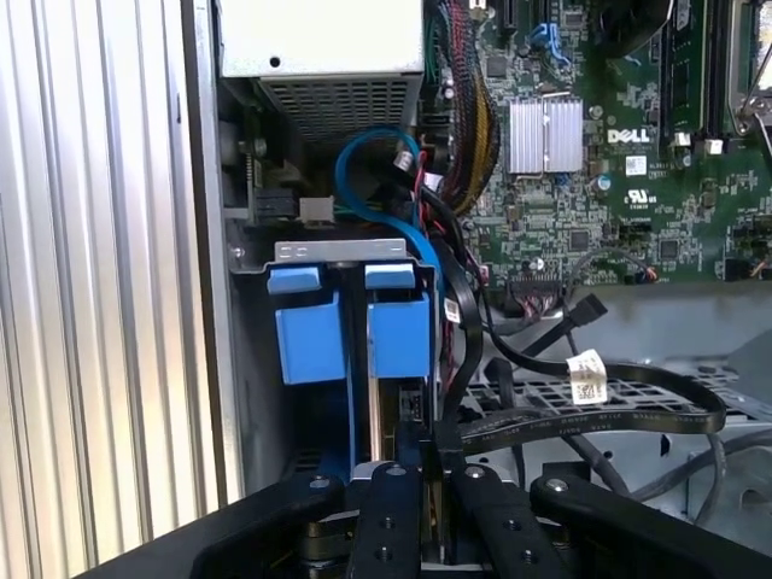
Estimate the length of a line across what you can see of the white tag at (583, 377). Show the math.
Actual size ~ 1.5 cm
Edge pixels: (570, 380), (606, 374)
Size in pixels = sqrt((606 - 570)**2 + (380 - 374)**2) = 36 px
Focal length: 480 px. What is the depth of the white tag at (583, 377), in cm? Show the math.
Distance = focal length * actual size / size in pixels = 480 * 1.5 / 36 = 20.0 cm
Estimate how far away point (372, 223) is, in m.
0.219
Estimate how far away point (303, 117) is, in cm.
18.6
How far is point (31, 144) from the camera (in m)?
0.302
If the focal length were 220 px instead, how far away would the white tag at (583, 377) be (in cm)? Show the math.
Distance = focal length * actual size / size in pixels = 220 * 1.5 / 36 = 9.2 cm
